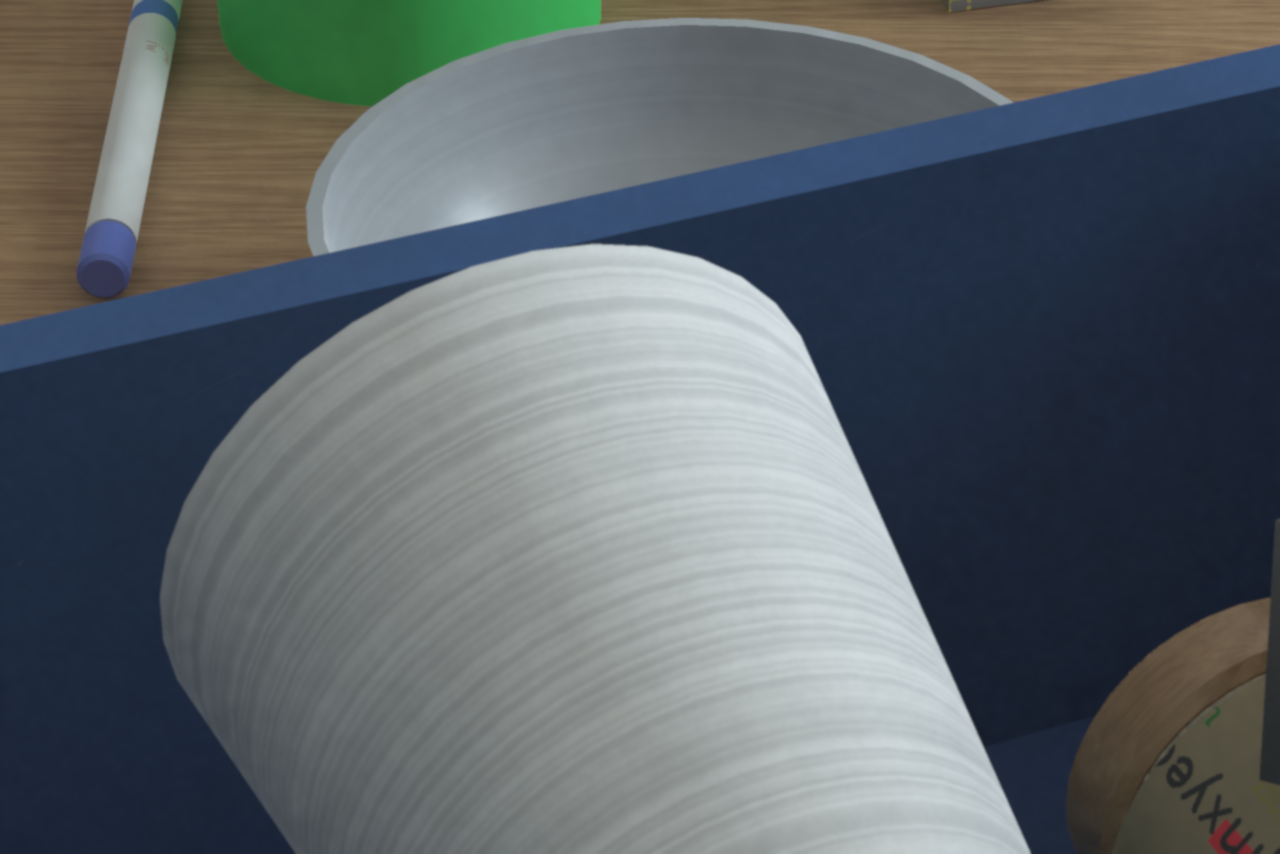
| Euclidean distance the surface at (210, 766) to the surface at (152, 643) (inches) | 1.0 |
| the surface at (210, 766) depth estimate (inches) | 21.6 |
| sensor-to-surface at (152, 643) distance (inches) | 20.9 |
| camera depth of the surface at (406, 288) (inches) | 20.3 |
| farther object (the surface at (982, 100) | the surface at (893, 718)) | surface at (982, 100) |
